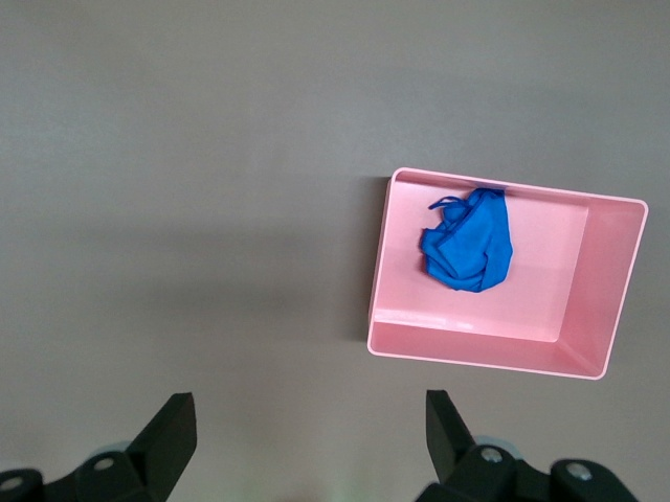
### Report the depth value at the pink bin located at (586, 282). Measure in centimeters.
about 58.7 centimeters

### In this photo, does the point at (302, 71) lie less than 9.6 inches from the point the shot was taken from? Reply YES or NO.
NO

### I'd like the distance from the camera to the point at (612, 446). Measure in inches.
about 26.4 inches

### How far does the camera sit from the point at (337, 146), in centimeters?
about 58.0 centimeters

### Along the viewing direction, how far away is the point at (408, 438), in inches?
about 26.3 inches

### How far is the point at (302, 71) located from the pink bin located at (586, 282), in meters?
about 0.509 meters

